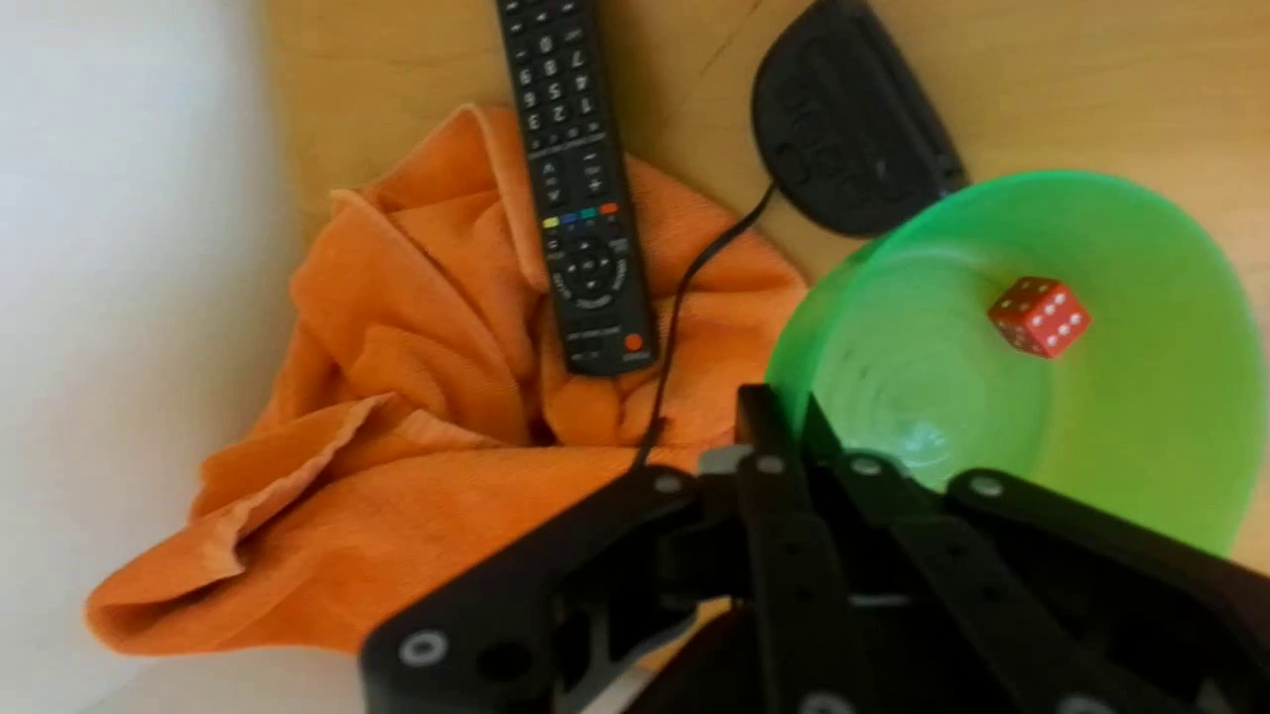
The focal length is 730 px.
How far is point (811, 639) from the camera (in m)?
0.078
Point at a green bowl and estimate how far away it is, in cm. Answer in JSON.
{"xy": [1171, 427], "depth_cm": 18.4}
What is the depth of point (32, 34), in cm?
40.7
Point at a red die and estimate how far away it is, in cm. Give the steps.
Location: (1041, 317)
Edges: (1011, 286), (1068, 347)
Apparent size = √((1068 - 1011)² + (347 - 286)²) = 83 px
Actual size ≈ 2.2 cm
Distance = focal length · actual size / apparent size = 730 · 2.2 / 83 = 19.3 cm
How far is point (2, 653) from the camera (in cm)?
42.9
